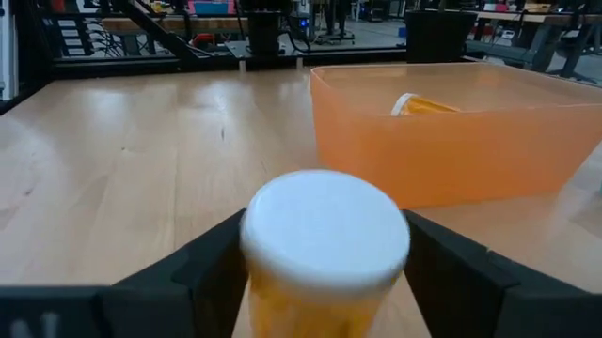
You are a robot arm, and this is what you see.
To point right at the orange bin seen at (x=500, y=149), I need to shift 11 cm right and 0 cm up.
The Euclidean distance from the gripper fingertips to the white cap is 3 cm.
